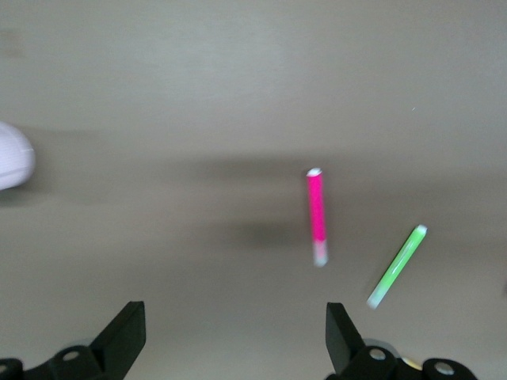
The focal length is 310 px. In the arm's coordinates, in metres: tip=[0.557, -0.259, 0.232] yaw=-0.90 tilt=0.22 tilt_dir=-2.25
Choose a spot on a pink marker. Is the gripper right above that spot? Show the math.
Pink marker: pixel (314, 176)
Where the gripper would land: (238, 187)
Offset right in the picture ≈ 0.095 m
Offset up in the picture ≈ 0.014 m
Picture right, in the arm's axes = (cos(yaw), sin(yaw)) = (cos(-0.90), sin(-0.90)) = (0.622, -0.783)
Picture up, in the arm's axes = (-sin(yaw), cos(yaw)) = (0.783, 0.622)
Move = offset right × picture right + offset up × picture up = 0.095 × (0.622, -0.783) + 0.014 × (0.783, 0.622) = (0.070, -0.066) m
Goal = tip + move = (0.557, -0.259) + (0.070, -0.066) = (0.627, -0.325) m
Length of the move = √(0.070² + (-0.066)²) = 0.096 m
Lined up (within 0.02 m)? 0.096 ≥ 0.02, so no
